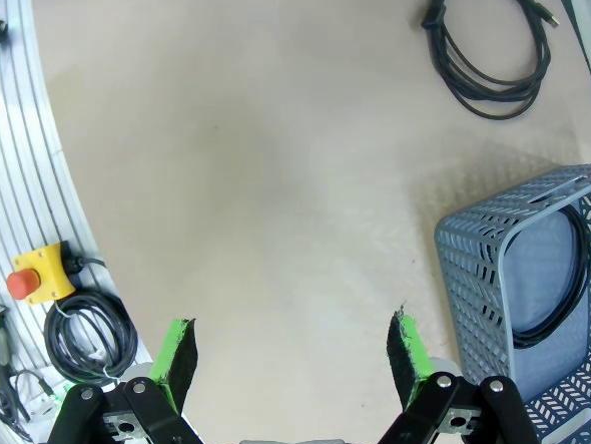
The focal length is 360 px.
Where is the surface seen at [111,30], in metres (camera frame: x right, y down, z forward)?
(-0.178, -0.186, 0.285)

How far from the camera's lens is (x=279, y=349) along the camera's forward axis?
334 millimetres

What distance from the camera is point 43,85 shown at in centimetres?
41.6

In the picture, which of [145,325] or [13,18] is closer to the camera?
[145,325]

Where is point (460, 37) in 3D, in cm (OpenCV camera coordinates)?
(16.6, -18.6, 30.5)

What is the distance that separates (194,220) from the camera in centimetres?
31.4

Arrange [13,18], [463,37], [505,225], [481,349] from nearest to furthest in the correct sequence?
[505,225]
[481,349]
[463,37]
[13,18]

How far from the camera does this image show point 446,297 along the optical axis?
33.8 centimetres

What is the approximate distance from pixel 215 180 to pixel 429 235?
0.204 metres

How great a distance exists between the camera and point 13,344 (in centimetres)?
46.2

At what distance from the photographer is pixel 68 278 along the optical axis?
1.417ft

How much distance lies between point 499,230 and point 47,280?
509 millimetres

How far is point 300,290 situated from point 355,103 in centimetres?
17.6

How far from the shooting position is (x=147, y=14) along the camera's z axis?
0.286 meters

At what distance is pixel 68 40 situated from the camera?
28.3cm

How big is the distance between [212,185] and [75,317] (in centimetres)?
33.5

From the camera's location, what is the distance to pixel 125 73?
293mm

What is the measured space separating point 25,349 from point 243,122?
53.6cm

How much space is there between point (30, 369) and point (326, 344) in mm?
524

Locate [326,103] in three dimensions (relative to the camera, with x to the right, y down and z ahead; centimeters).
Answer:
(2.7, -10.4, 30.8)

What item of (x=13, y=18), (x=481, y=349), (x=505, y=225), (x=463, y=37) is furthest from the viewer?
(x=13, y=18)

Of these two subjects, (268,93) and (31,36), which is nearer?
(268,93)

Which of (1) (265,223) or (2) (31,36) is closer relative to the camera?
(1) (265,223)
